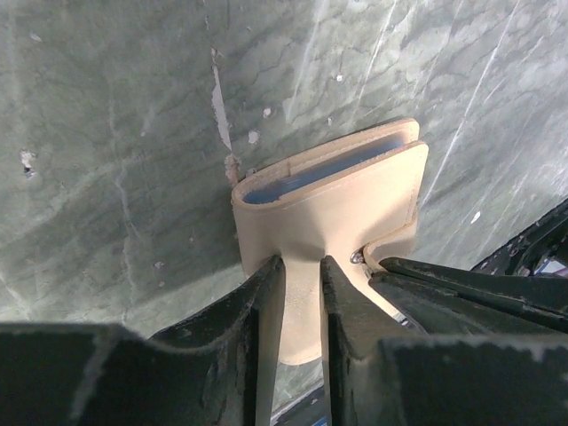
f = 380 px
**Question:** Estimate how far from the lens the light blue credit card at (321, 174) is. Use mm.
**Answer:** The light blue credit card at (321, 174) sits about 141 millimetres away.

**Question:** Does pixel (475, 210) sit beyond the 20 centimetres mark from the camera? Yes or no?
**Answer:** Yes.

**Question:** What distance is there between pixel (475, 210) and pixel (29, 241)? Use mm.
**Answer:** They're about 250 millimetres apart.

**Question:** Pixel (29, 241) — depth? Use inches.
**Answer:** Looks like 4.1 inches.

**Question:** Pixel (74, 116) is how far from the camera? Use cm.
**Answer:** It's 9.3 centimetres away.

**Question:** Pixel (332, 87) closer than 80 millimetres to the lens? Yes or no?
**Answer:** No.

